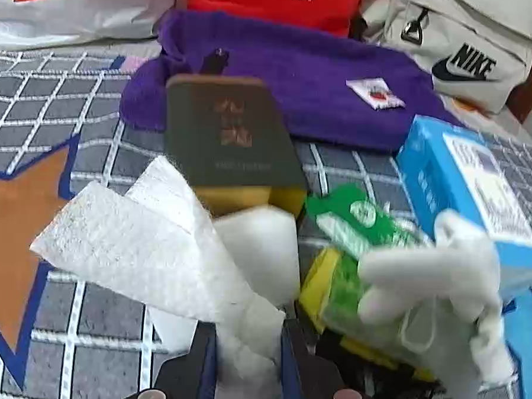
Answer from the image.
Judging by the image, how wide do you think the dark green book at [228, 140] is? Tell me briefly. roughly 7.6 centimeters
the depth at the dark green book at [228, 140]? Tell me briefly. 20.7 centimeters.
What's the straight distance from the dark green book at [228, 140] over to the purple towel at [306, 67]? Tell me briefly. 27.4 centimeters
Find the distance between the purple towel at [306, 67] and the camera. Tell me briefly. Looks like 41.5 centimeters.
